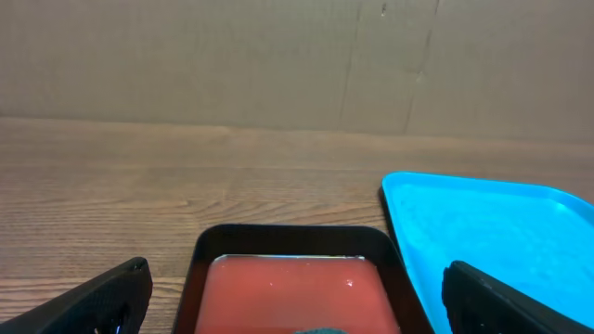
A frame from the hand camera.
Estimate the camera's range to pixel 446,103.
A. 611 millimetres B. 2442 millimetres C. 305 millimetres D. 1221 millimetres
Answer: A
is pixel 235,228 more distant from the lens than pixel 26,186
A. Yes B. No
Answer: B
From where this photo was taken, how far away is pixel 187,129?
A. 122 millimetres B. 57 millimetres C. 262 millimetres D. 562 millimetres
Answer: D
